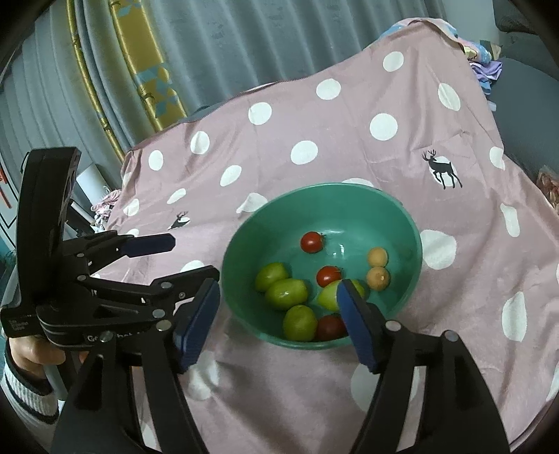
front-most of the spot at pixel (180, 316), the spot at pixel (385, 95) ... The spot at pixel (180, 316).
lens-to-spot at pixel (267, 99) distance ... 53.1 centimeters.
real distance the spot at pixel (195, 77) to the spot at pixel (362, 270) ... 105.2 centimeters.
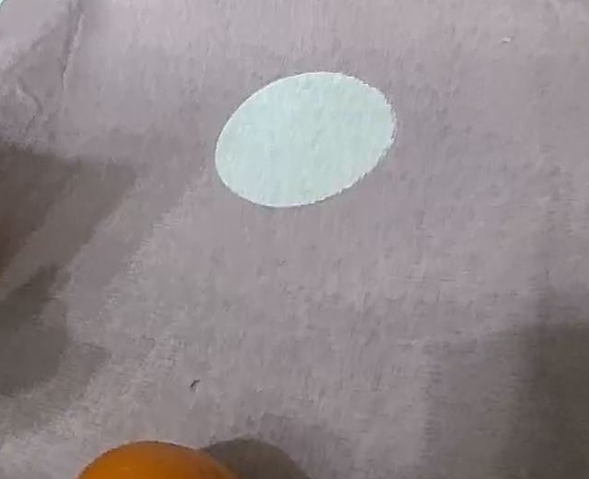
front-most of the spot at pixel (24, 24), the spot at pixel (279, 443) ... The spot at pixel (279, 443).
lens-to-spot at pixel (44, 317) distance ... 17.7 centimeters.
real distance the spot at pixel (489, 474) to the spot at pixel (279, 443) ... 5.5 centimeters.
